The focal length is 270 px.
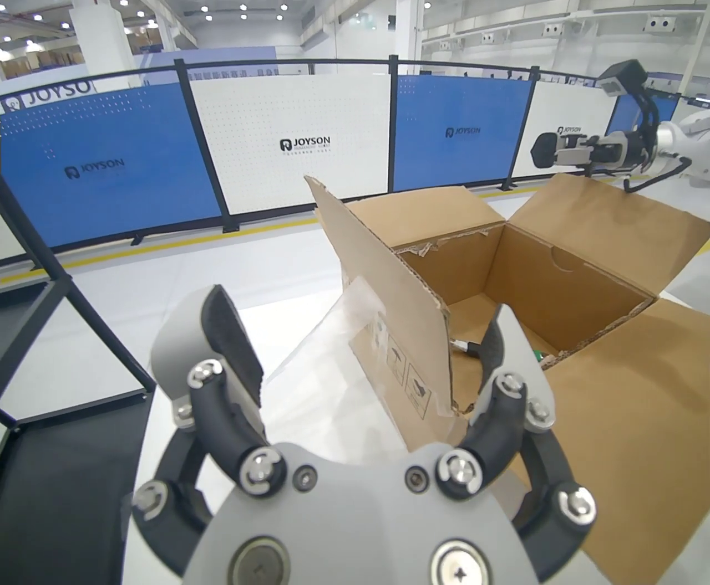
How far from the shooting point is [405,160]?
8.091 ft

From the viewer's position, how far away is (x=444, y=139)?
8.028 feet

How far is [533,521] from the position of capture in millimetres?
62

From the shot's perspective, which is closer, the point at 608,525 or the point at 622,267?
the point at 608,525

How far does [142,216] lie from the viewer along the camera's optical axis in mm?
1959

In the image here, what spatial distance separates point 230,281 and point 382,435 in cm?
163.0

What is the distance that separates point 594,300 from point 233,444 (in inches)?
17.71

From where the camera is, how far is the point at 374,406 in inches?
14.25

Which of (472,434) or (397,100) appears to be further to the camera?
(397,100)

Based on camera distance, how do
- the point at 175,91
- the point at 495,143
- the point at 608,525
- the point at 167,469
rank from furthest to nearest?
the point at 495,143, the point at 175,91, the point at 608,525, the point at 167,469

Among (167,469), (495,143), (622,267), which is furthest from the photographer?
(495,143)

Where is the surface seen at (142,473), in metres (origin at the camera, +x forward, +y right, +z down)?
(0.293, -0.261, 0.214)

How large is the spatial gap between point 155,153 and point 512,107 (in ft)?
10.096

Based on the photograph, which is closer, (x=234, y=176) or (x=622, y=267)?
(x=622, y=267)

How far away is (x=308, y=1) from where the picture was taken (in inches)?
172.08

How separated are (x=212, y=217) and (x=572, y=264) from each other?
8.023 ft

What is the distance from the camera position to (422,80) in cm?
209.7

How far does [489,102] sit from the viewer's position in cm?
235.9

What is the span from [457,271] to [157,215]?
7.930 ft

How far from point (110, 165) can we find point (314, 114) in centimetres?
148.7

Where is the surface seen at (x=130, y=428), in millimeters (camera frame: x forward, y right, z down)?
(549, -511, 299)

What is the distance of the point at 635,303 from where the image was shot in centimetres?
30.5

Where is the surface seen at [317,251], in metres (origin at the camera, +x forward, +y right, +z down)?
(1.968, -0.334, -0.309)
